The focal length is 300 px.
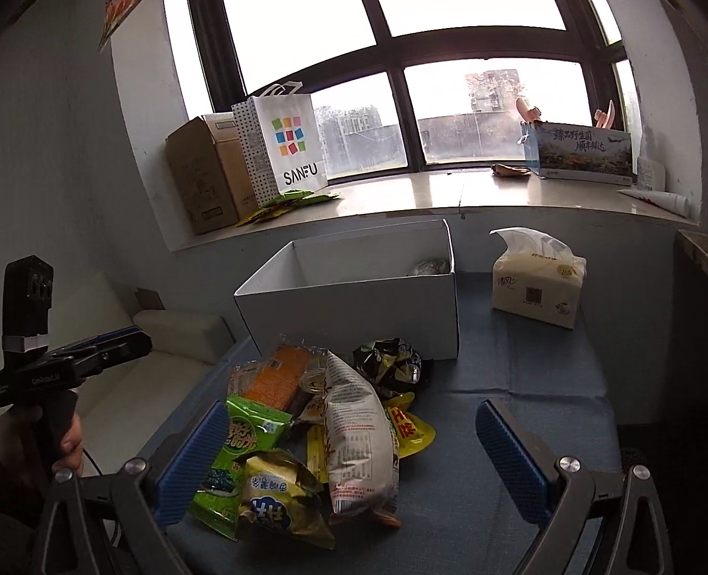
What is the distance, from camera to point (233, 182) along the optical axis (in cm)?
85.9

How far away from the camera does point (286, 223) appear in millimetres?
677

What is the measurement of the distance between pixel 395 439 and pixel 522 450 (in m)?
0.174

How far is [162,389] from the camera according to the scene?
86.6 cm

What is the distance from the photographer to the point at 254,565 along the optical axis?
16.5 cm

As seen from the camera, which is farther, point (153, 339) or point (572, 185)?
point (153, 339)

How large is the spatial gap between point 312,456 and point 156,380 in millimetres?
996

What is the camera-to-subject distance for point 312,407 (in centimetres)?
30.9

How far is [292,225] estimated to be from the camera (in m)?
0.652

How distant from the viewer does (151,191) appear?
2.637ft

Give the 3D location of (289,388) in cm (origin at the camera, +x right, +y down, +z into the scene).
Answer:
(-7.4, 11.5, 32.2)

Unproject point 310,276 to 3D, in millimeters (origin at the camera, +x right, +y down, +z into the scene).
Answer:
(-85, -22, 582)

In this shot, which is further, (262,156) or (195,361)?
(195,361)

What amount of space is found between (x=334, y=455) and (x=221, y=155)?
0.904 m

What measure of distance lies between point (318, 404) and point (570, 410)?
11.03 inches

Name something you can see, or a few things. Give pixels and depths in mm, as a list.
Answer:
- orange pack [278, 374]: 336 mm
- black bag [389, 365]: 297 mm
- SANFU bag [287, 142]: 935 mm
- yellow bag [278, 495]: 183 mm
- white box [350, 307]: 350 mm
- tissue pack [539, 282]: 346 mm

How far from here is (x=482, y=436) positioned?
0.097 meters
